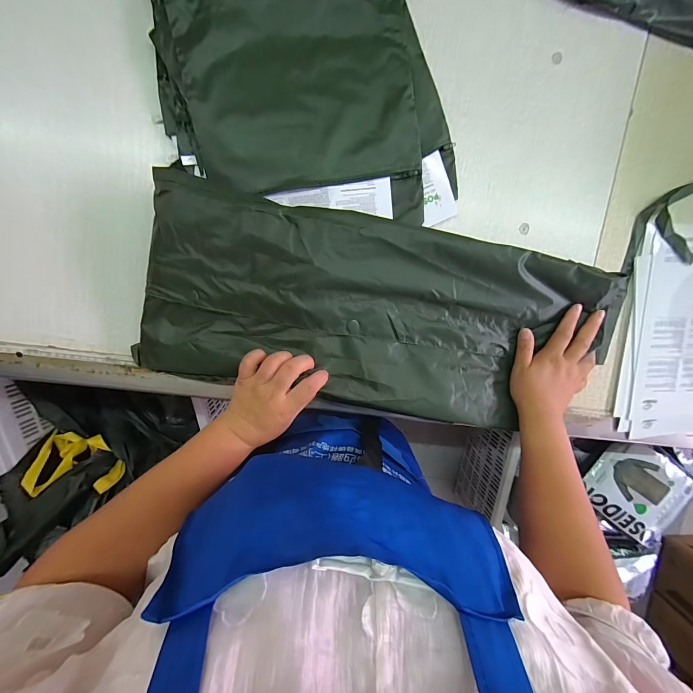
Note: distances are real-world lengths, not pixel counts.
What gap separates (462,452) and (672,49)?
4.338 ft

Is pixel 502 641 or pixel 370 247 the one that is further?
pixel 370 247

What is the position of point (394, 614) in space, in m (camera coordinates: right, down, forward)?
(0.025, 0.141, 0.166)

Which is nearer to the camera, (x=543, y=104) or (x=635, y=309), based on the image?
(x=543, y=104)

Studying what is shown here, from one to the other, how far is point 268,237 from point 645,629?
503mm

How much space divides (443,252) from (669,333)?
40.2 cm

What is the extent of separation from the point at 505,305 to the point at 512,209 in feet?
0.46

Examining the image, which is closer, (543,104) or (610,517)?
(543,104)

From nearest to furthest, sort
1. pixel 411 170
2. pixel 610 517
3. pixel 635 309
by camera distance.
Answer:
1. pixel 411 170
2. pixel 635 309
3. pixel 610 517

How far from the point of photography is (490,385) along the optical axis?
1.408ft

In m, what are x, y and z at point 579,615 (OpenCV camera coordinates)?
(0.202, 0.234, 0.275)

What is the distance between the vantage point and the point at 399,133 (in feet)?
1.29

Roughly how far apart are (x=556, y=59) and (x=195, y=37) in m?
0.45

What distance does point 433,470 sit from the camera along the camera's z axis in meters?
1.44

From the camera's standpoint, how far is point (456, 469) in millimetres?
1433

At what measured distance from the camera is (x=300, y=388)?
1.164 ft

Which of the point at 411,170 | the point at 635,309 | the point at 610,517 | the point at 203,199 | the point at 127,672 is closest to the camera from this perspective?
the point at 127,672

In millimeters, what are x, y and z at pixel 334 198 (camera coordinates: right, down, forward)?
(-16, -188, 404)

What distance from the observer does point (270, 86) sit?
1.242 feet

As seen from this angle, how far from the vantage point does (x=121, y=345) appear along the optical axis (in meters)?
0.43

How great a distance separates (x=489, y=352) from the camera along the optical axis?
1.403ft

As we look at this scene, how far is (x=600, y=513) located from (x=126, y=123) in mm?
1318

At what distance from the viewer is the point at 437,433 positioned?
1432mm
